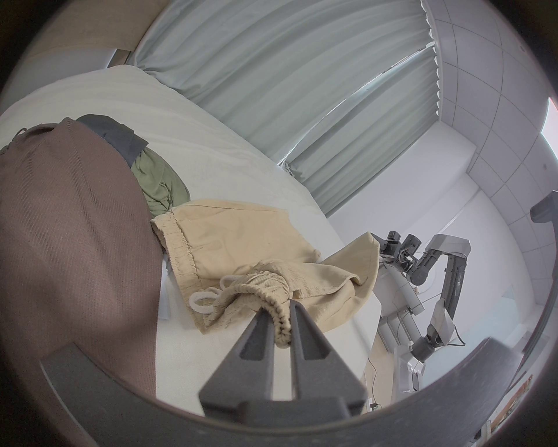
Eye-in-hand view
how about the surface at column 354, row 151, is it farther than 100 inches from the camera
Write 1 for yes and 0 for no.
0

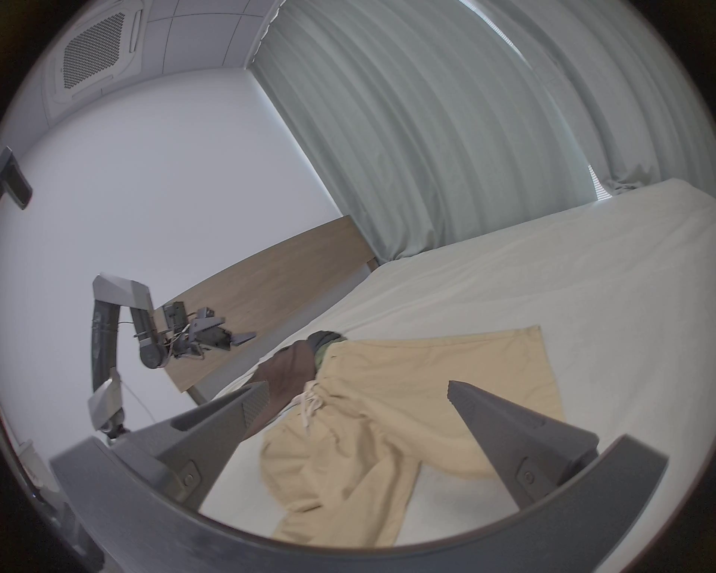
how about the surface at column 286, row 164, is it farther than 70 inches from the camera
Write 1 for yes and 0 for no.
0

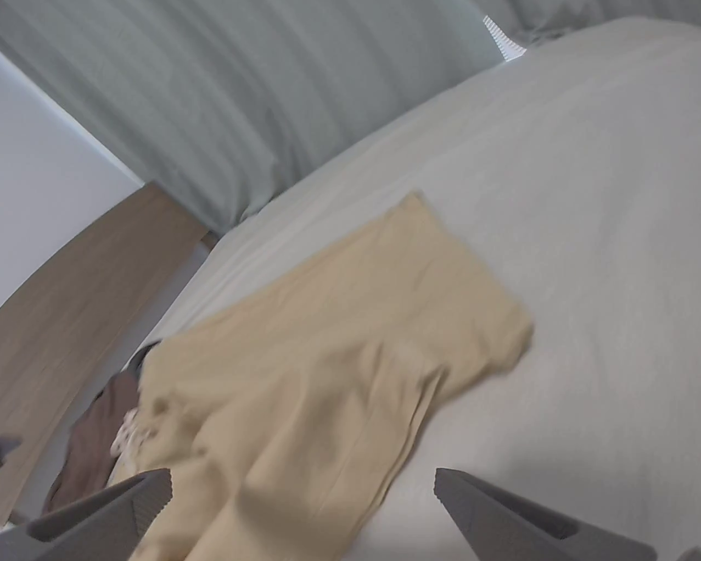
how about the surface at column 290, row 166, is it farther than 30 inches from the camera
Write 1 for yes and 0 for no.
1

